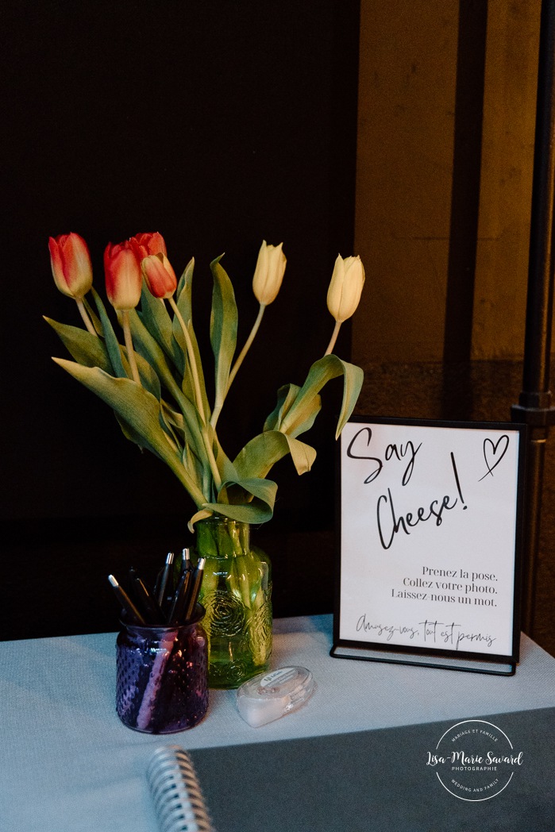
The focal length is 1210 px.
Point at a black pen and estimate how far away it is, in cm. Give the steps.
Position in the image: (194, 588)
Edge pixels: (186, 621), (202, 557)
Size in pixels = √((202 - 186)² + (621 - 557)²) = 66 px
True size ≈ 6.0 cm
Depth = focal length × true size / size in pixels = 1210 × 6.0 / 66 = 110.0 cm
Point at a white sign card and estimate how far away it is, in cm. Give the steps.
Position in the image: (429, 542)
Edge pixels: (429, 422), (431, 662)
Size in pixels = √((431 - 429)² + (662 - 422)²) = 240 px
True size ≈ 24.2 cm
Depth = focal length × true size / size in pixels = 1210 × 24.2 / 240 = 122.0 cm
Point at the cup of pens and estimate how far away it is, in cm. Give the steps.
Position in the image: (161, 652)
Edge pixels: (158, 733), (168, 555)
Size in pixels = √((168 - 158)² + (733 - 555)²) = 178 px
True size ≈ 16.1 cm
Depth = focal length × true size / size in pixels = 1210 × 16.1 / 178 = 109.4 cm
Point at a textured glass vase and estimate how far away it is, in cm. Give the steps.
Position in the image: (235, 602)
Edge pixels: (226, 518), (241, 682)
Size in pixels = √((241 - 226)² + (682 - 518)²) = 165 px
True size ≈ 16.1 cm
Depth = focal length × true size / size in pixels = 1210 × 16.1 / 165 = 118.1 cm
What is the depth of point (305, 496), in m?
1.349
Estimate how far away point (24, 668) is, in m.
1.205
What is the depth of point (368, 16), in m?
1.295
